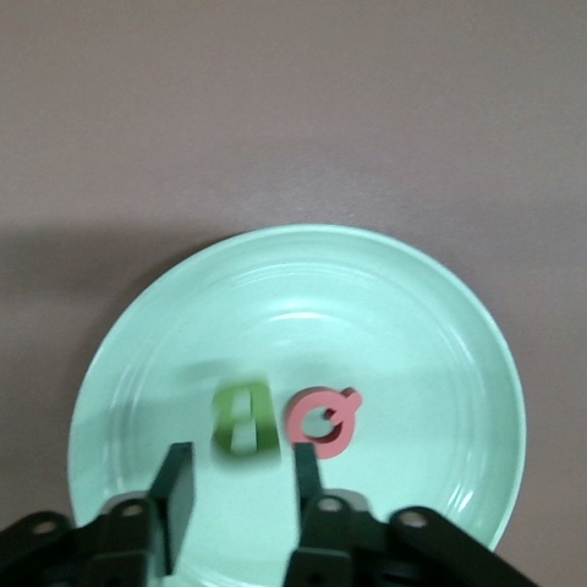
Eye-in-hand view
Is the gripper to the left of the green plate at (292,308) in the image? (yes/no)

Yes.

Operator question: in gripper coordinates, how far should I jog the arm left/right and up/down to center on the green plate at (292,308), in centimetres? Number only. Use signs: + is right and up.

(2.0, 4.8)

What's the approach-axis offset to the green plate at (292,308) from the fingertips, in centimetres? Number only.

5.3

